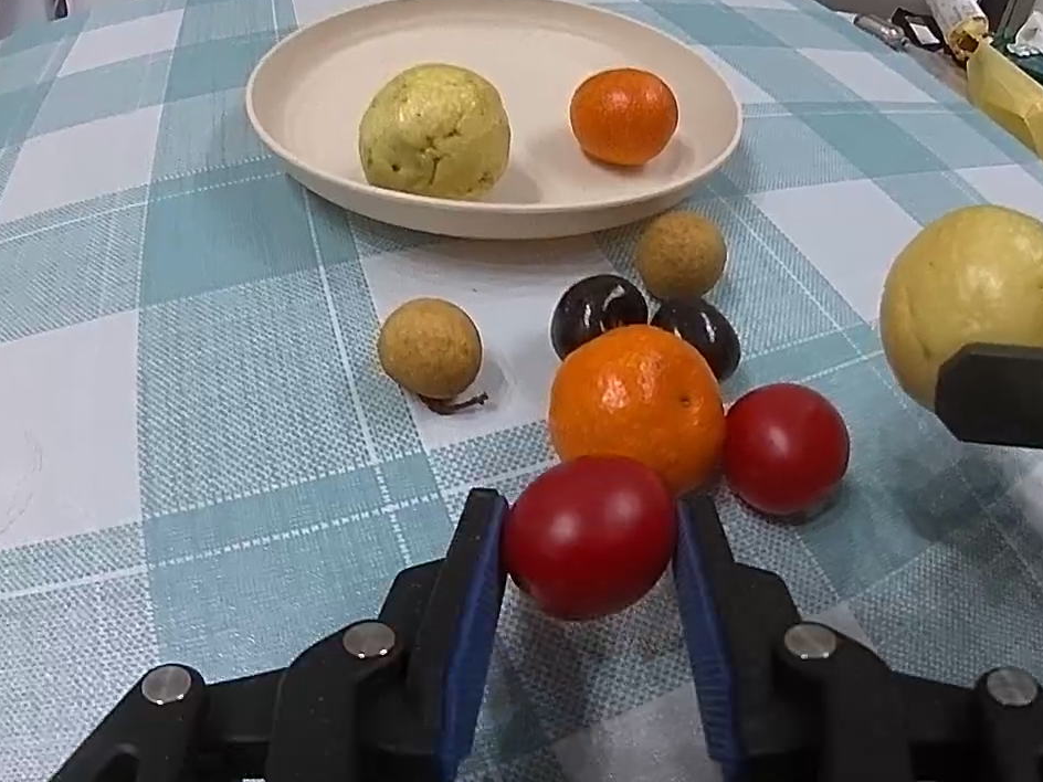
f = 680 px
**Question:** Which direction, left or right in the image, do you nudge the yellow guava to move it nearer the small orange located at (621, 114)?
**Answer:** Right.

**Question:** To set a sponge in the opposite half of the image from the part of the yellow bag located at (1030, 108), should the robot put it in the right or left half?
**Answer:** Left.

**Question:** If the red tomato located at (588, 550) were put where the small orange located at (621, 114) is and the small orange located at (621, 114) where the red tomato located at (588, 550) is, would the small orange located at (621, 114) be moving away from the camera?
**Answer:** No.

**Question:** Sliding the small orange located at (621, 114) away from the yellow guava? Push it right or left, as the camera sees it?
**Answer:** Right.

